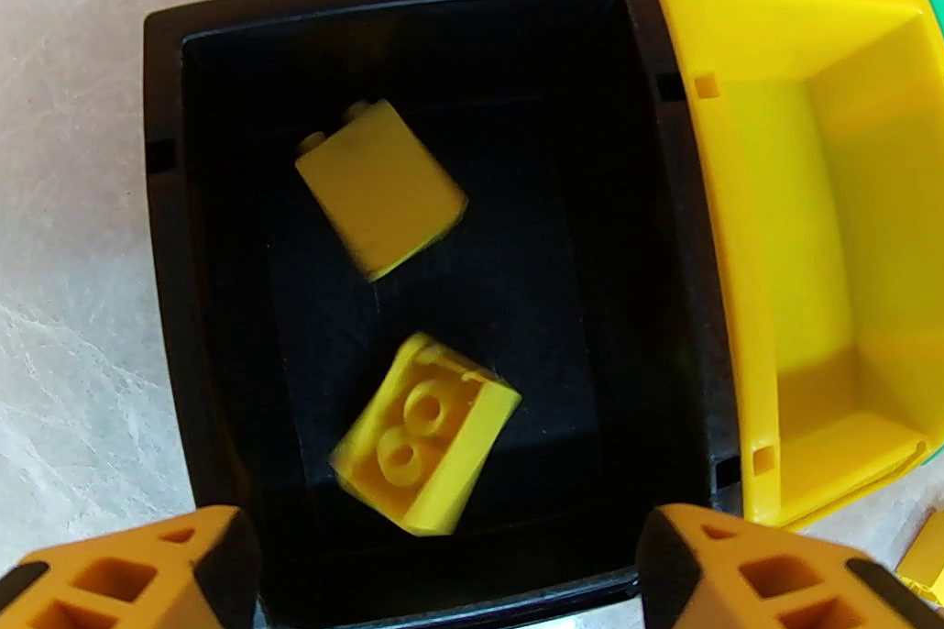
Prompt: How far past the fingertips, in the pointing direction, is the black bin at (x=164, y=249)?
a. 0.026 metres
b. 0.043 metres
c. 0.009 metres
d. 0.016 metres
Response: b. 0.043 metres

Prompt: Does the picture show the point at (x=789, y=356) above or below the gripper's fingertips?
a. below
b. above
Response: b. above

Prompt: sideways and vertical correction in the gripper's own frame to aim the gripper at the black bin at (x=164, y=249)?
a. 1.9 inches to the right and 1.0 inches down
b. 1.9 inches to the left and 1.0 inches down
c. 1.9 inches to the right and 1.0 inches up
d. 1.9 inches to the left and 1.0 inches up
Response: d. 1.9 inches to the left and 1.0 inches up

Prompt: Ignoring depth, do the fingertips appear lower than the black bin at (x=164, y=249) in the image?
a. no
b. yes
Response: b. yes

